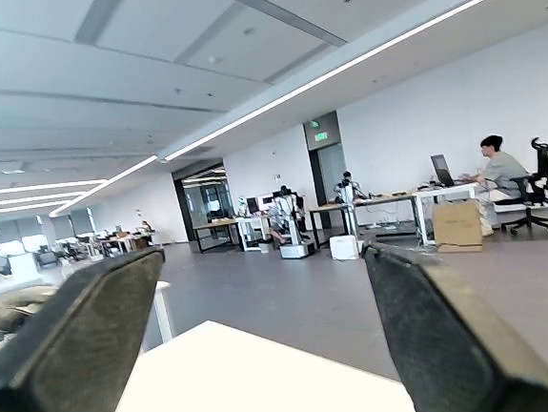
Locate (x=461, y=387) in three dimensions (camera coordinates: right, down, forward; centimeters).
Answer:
(3.7, 3.6, 5.5)

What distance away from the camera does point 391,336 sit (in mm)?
79

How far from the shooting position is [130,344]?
0.07m

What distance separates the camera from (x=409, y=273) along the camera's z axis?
7.1 centimetres

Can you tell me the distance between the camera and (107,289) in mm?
67

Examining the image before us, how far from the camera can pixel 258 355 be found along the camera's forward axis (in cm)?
61.2

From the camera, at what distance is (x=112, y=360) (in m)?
0.07

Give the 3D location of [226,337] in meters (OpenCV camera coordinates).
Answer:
(-0.123, 0.339, 0.728)

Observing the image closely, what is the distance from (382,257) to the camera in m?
0.09

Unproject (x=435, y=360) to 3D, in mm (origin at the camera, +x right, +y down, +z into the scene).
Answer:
(35, 34, 62)

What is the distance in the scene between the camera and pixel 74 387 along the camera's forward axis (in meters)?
0.06

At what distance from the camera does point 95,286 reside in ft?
0.21
